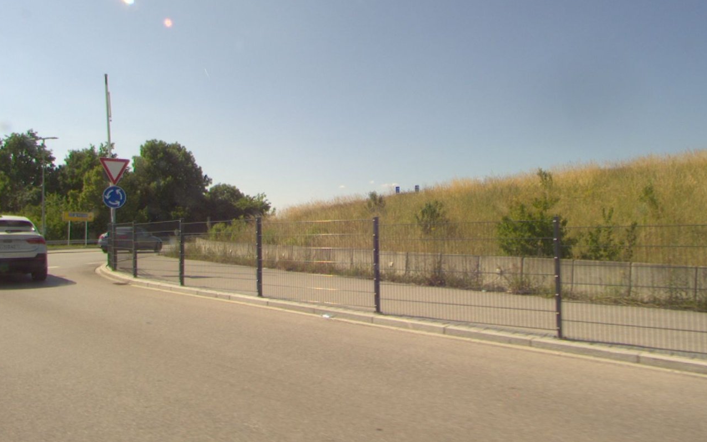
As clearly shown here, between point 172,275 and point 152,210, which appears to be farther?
point 152,210

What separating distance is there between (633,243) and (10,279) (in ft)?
48.5

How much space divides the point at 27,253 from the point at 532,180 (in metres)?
18.0

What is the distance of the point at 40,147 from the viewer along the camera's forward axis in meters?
71.2

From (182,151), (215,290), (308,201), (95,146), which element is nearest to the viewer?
(215,290)

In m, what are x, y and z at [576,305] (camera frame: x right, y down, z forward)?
(3.95, 1.44, 9.81)

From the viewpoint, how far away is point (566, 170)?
2192cm

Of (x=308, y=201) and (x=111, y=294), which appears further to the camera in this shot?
(x=308, y=201)

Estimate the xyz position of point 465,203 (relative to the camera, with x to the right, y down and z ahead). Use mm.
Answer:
(3960, -604, 19391)

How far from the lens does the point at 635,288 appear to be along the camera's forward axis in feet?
32.7

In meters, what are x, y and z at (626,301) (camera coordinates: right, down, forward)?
(4.86, 1.38, 9.86)

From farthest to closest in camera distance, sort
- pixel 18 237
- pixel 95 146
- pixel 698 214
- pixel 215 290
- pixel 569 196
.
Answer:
pixel 95 146 > pixel 569 196 > pixel 698 214 > pixel 18 237 > pixel 215 290

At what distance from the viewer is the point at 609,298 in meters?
10.0

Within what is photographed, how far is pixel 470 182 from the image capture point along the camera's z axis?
989 inches

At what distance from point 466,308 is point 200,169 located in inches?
2809

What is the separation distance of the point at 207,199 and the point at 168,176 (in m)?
6.13

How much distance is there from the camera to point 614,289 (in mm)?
10022

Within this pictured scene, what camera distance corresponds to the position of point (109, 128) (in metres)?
16.9

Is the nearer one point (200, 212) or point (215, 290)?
point (215, 290)

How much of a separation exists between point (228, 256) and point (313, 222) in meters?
4.45

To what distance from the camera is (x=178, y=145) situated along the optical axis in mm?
76294

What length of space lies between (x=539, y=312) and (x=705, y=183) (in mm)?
11134

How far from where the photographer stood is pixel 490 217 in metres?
18.6
